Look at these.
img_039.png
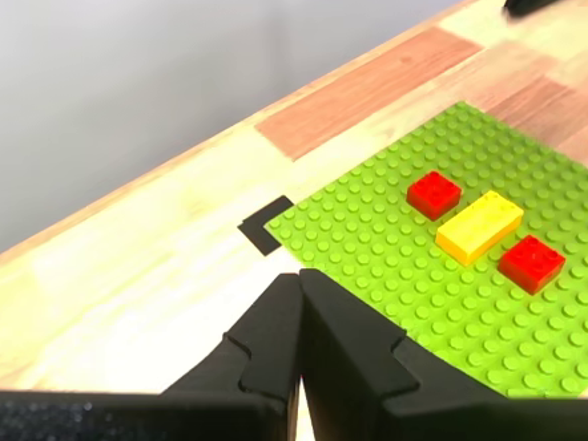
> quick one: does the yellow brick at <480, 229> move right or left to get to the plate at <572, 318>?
Right
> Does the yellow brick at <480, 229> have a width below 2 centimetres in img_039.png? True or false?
False
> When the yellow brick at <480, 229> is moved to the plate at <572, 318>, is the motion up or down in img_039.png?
Down
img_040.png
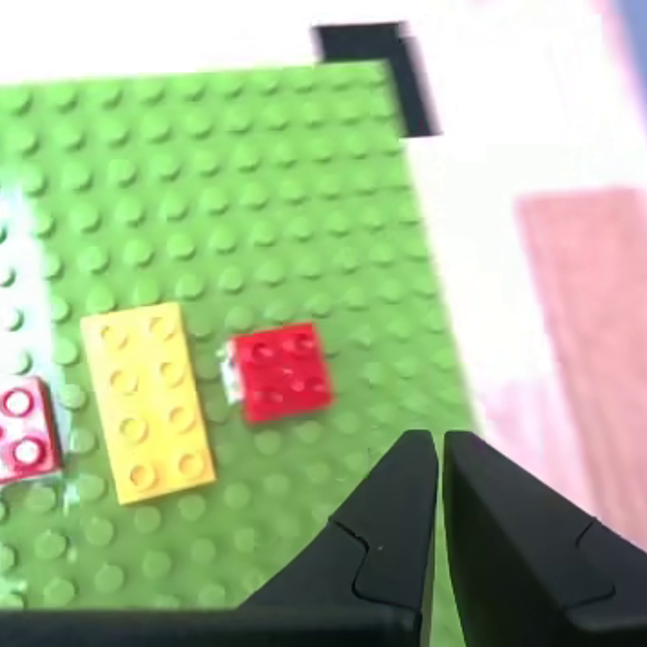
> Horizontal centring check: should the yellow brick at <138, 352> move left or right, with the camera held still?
Right
